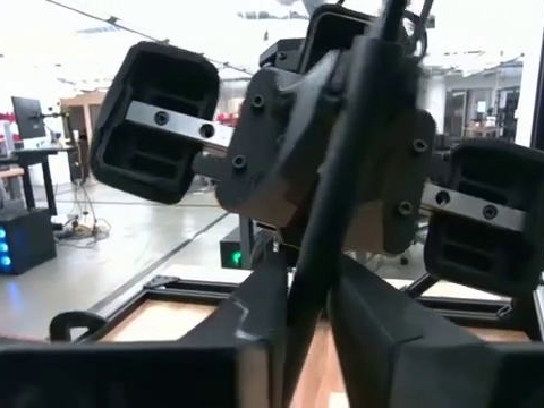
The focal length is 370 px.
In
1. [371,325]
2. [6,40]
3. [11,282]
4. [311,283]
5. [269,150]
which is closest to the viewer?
[371,325]

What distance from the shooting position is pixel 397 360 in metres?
0.056

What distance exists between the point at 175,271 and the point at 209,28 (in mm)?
4678

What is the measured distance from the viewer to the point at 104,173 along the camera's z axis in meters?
0.154

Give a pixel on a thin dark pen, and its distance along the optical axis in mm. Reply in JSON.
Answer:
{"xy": [355, 147], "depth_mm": 87}

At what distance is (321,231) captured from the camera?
9.1 cm

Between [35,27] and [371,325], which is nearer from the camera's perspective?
[371,325]

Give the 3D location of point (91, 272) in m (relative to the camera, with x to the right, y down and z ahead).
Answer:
(-1.542, 0.586, 3.151)

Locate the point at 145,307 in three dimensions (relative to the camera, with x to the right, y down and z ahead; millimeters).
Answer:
(-261, 215, 761)

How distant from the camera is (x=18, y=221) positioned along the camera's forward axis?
10.490 ft

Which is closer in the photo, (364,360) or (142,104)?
(364,360)

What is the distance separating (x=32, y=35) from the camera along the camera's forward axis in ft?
15.176

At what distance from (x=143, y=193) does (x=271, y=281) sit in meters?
0.095

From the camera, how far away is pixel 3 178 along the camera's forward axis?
3.605 meters

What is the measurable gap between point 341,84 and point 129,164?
0.334 ft

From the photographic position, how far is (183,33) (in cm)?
488.5

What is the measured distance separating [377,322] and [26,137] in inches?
181.82

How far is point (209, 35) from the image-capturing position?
489.3 centimetres
